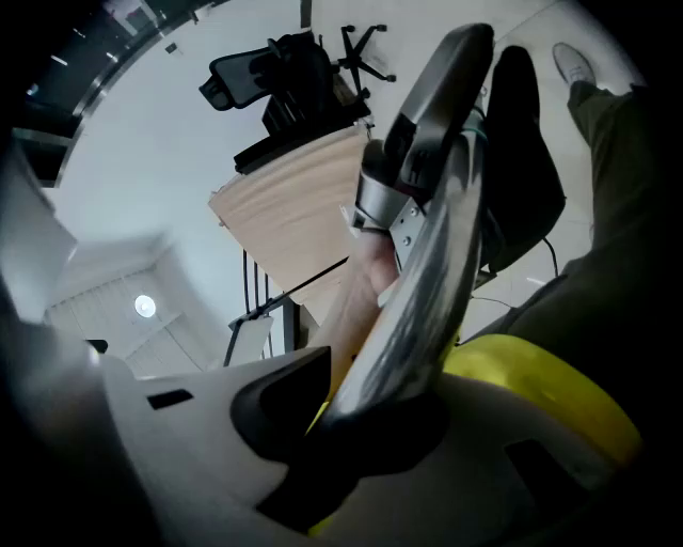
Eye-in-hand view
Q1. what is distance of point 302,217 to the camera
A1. Its depth is about 156.1 cm.

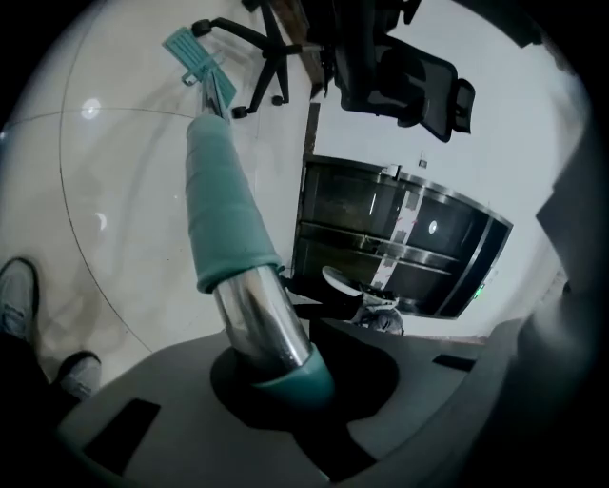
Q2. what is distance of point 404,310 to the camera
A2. Its depth is about 188.4 cm.

